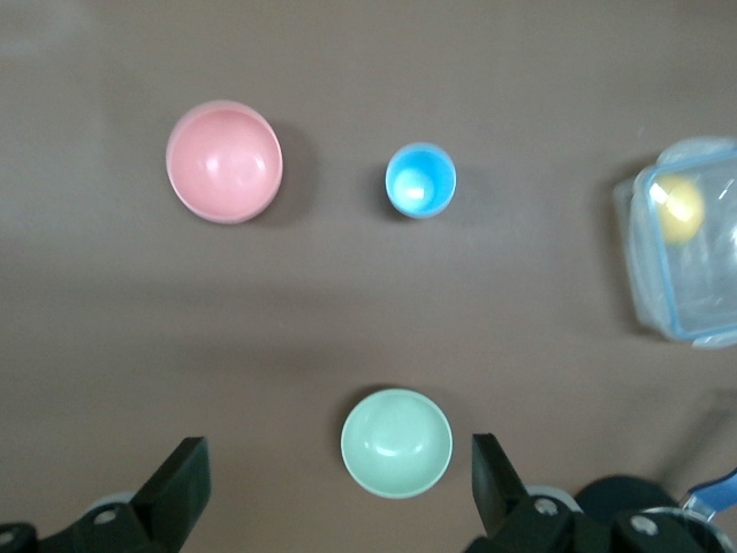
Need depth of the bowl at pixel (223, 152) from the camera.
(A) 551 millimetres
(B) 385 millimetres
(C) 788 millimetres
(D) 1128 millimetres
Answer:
A
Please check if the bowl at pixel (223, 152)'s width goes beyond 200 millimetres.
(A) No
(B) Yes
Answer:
A
